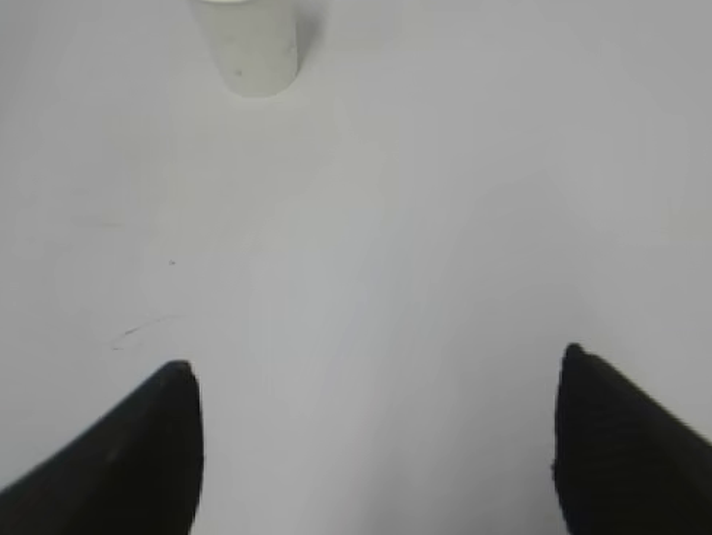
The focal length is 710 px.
Which is closer to where the photo was taken from, pixel (653, 83) or pixel (395, 328)? Tell me briefly.
Pixel (395, 328), by the look of it.

does pixel (533, 182) sit further than 0.2 metres away from the lens
Reply YES or NO.
YES

Need to know the nearer one: pixel (703, 198) or pixel (286, 430). Tell me briefly.
Pixel (286, 430) is in front.

Could you figure out which of pixel (395, 209) and pixel (91, 531) is farther away? Tell me briefly.
The more distant is pixel (395, 209).

